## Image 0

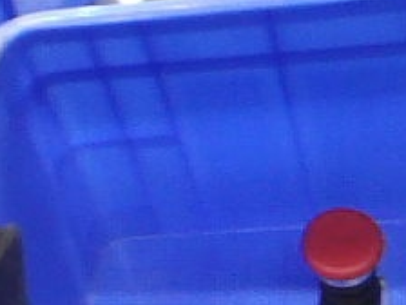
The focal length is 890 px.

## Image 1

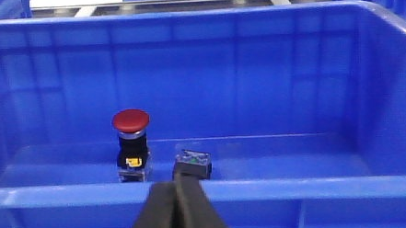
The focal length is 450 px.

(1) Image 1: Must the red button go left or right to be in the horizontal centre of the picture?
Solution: right
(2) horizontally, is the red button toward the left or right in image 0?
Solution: right
